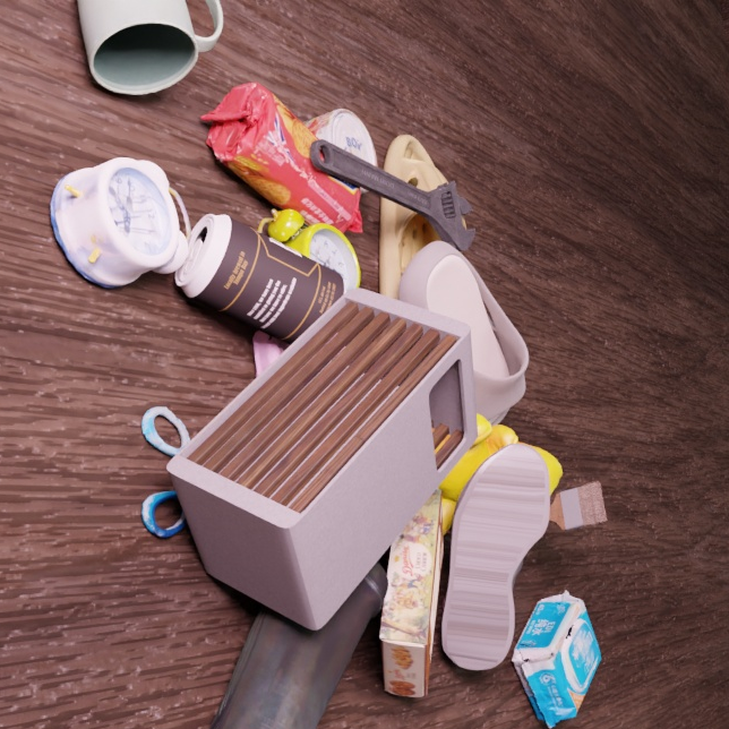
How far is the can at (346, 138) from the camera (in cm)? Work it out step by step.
Edges: (306, 123), (376, 156)
True size parallel to the image plane: about 7.7 cm
Size in pixels = sqrt((376 - 306)^2 + (156 - 123)^2) = 77 px
Focal length: about 1040 px
Distance = focal length * true size / size in pixels = 1040 * 7.7 / 77 = 104.0 cm
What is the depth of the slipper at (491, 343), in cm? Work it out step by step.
Edges: (415, 253), (518, 402)
True size parallel to the image plane: about 18.9 cm
Size in pixels = sqrt((518 - 415)^2 + (402 - 253)^2) = 181 px
Distance = focal length * true size / size in pixels = 1040 * 18.9 / 181 = 108.6 cm
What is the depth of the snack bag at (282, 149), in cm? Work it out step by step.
Edges: (223, 97), (358, 233)
True size parallel to the image plane: about 17.1 cm
Size in pixels = sqrt((358 - 223)^2 + (233 - 97)^2) = 192 px
Distance = focal length * true size / size in pixels = 1040 * 17.1 / 192 = 92.6 cm
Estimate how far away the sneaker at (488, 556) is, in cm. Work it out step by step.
Edges: (526, 443), (458, 666)
True size parallel to the image plane: about 23.4 cm
Size in pixels = sqrt((526 - 458)^2 + (666 - 443)^2) = 233 px
Distance = focal length * true size / size in pixels = 1040 * 23.4 / 233 = 104.4 cm
